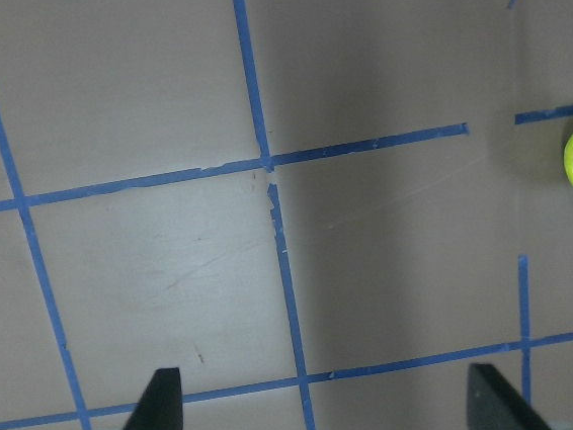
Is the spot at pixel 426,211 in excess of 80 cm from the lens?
no
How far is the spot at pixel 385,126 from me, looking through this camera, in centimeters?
44.0 cm
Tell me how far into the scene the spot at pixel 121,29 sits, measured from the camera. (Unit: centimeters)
41.2 cm
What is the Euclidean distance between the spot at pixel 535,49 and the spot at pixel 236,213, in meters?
0.316 m
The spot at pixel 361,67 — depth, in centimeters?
42.6 cm
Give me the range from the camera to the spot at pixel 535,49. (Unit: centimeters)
42.5 cm
